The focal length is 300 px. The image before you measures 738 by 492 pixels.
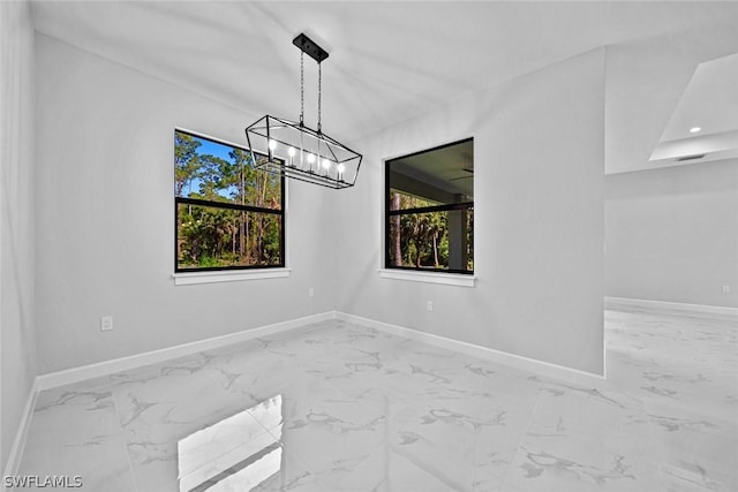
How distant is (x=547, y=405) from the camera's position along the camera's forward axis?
2.07 metres

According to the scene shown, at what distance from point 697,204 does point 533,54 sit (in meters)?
4.98

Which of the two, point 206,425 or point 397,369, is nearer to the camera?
point 206,425

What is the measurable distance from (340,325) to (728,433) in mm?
3382

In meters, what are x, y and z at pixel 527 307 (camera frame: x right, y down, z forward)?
(1.41, 0.54, 2.69)

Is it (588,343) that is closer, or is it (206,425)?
(206,425)

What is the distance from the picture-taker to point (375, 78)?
2.83 metres

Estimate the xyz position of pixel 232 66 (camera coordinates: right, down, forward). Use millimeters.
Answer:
(-1193, -1570, 2635)

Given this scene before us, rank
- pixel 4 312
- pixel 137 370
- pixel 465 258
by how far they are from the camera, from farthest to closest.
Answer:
pixel 465 258 > pixel 137 370 > pixel 4 312

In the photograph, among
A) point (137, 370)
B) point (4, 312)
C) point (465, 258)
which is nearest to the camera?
point (4, 312)

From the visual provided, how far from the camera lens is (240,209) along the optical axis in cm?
344

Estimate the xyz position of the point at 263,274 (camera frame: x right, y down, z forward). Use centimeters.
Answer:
(-125, 34, 359)

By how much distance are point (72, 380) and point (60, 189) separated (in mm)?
1470

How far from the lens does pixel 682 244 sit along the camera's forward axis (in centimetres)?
521

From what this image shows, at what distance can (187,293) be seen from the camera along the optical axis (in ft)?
9.78

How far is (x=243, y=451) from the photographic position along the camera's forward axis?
159cm

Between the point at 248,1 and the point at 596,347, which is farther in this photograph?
the point at 596,347

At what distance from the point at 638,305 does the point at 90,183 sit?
8.02 m

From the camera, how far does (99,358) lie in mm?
2463

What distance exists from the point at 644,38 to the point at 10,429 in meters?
4.53

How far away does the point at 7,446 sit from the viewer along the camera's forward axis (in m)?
1.38

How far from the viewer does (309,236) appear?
13.5 feet

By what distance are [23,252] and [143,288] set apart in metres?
0.94
